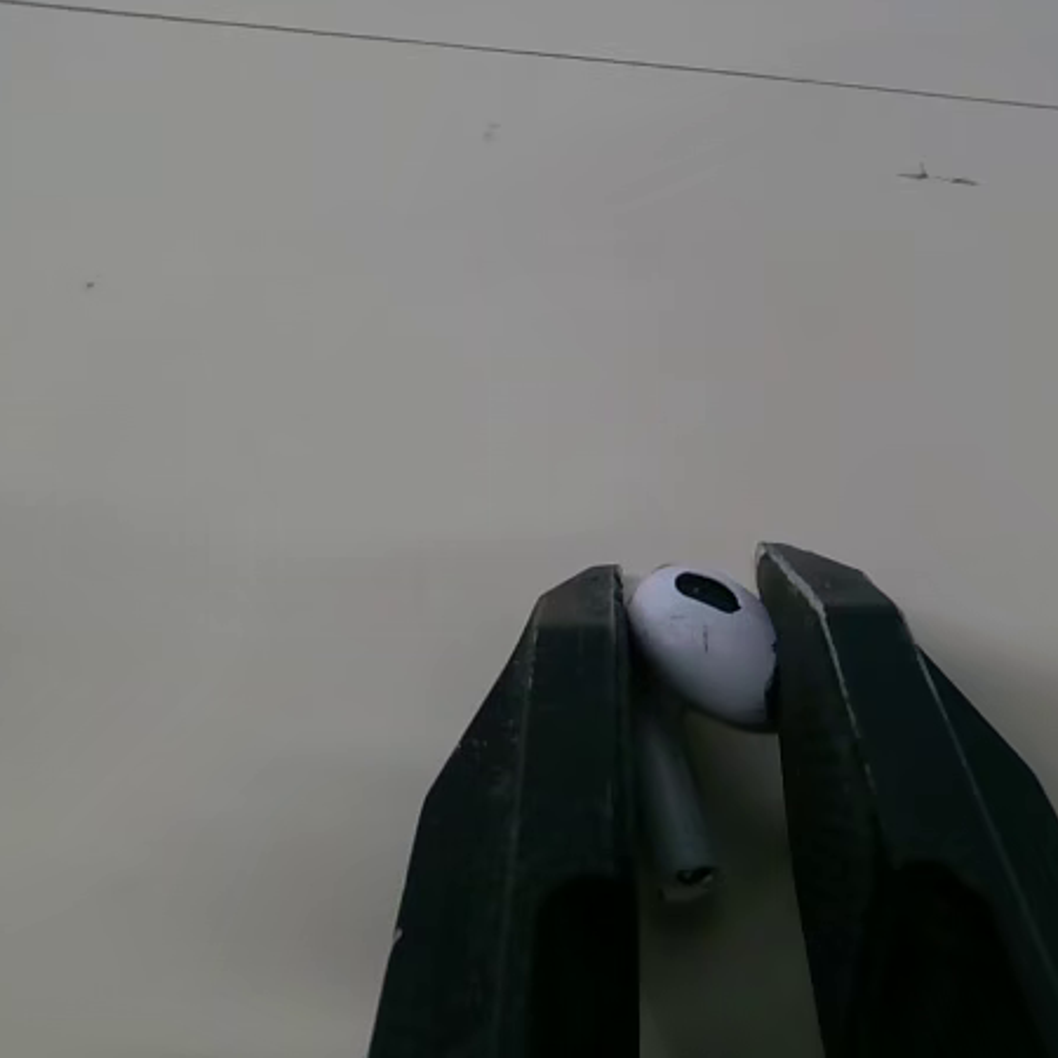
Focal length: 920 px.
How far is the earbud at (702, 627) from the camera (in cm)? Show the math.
Physical span ~ 1.4 cm
Edge pixels: (693, 707), (710, 571)
Span in the image = sqrt((710 - 693)**2 + (707 - 571)**2) = 137 px
Distance from the camera = focal length * physical span / span in the image = 920 * 1.4 / 137 = 9.4 cm
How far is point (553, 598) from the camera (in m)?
0.084
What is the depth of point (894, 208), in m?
0.147
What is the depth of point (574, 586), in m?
0.086
